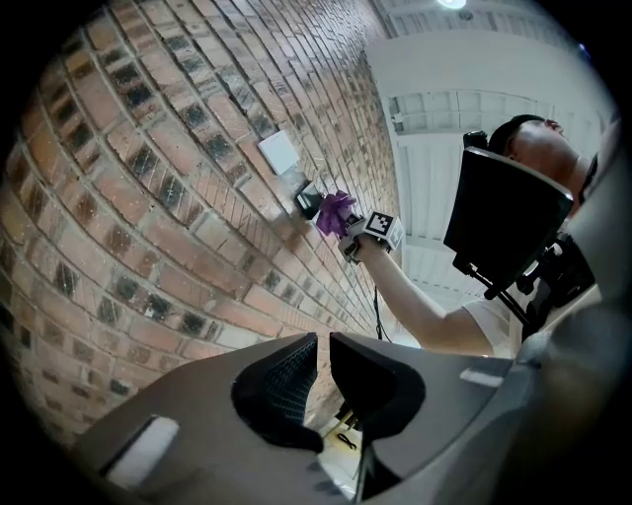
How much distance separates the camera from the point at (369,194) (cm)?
~77.0 cm
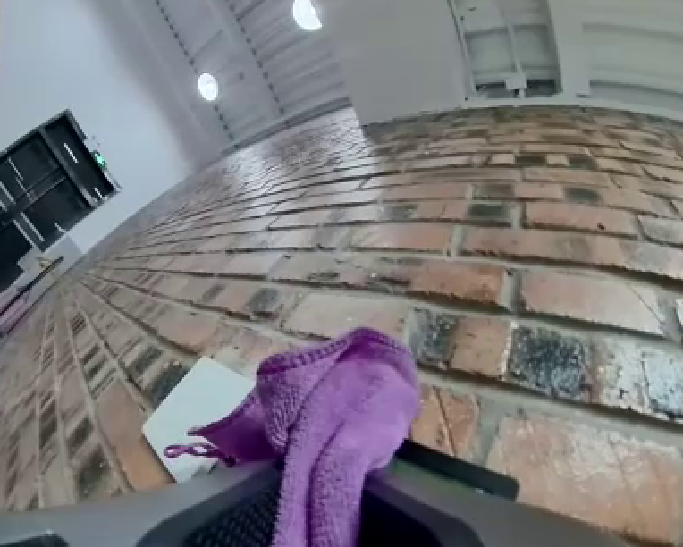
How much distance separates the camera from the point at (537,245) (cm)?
~21.7 cm
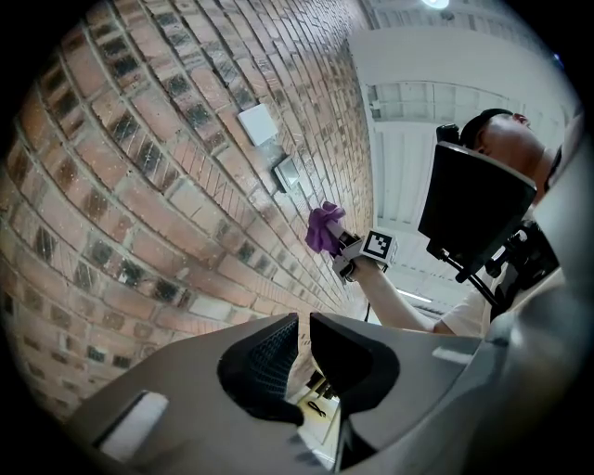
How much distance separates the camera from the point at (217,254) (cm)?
~29.6 cm
